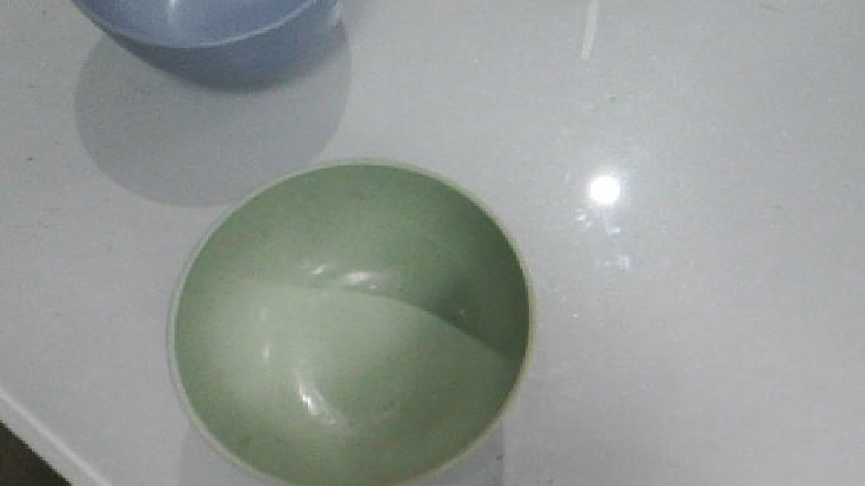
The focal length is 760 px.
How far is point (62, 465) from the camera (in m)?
0.325
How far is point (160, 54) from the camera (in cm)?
32.4
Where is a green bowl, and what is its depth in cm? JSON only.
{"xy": [351, 325], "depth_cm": 32.9}
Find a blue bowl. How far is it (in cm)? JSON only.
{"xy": [239, 43], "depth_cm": 32.3}
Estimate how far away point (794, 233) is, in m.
0.354
